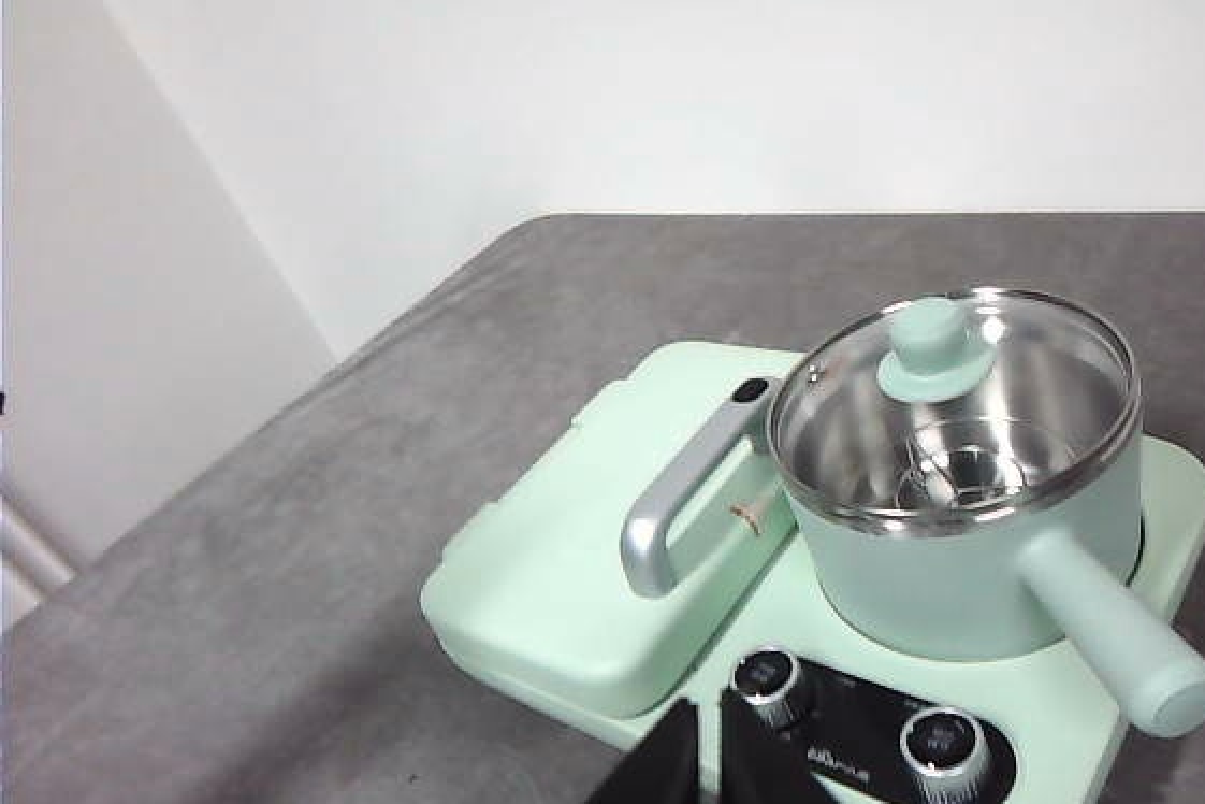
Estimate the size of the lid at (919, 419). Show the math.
True size ≈ 15.1 cm
Opposite edges: (781, 464), (1129, 353)
Size in the image = √((1129 - 781)² + (464 - 353)²) = 365 px
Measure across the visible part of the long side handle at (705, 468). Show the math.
True size ≈ 13.0 cm
Opposite edges: (628, 582), (766, 379)
Size in the image = √((766 - 628)² + (582 - 379)²) = 245 px
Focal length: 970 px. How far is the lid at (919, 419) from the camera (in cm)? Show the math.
Depth = focal length · true size / size in the image = 970 · 15.1 / 365 = 40.1 cm
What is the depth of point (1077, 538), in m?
0.38
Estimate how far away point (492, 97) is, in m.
1.06
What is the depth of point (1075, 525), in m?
0.38
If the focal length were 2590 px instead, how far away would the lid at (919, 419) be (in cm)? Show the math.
Depth = focal length · true size / size in the image = 2590 · 15.1 / 365 = 107.1 cm
